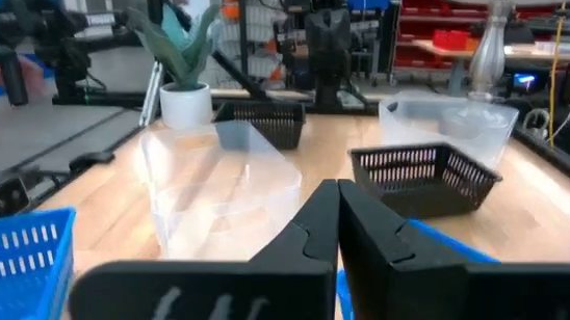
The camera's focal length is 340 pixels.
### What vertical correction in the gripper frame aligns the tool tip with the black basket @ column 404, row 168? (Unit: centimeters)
The gripper should go 15.5 centimeters down.

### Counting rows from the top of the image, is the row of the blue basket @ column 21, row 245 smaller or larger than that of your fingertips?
The row number is larger for the blue basket @ column 21, row 245.

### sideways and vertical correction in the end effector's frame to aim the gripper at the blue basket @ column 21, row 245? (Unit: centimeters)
You'd move 26.1 centimeters left and 14.1 centimeters down.

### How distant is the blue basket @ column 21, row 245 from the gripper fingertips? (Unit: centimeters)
The blue basket @ column 21, row 245 is 33.1 centimeters away.

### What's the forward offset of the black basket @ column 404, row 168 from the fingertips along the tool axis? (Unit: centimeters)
About 33.1 centimeters.

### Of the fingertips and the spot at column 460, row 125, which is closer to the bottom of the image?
The fingertips are closer to the bottom edge than the spot at column 460, row 125.

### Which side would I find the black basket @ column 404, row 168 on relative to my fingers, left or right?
Looks like right.

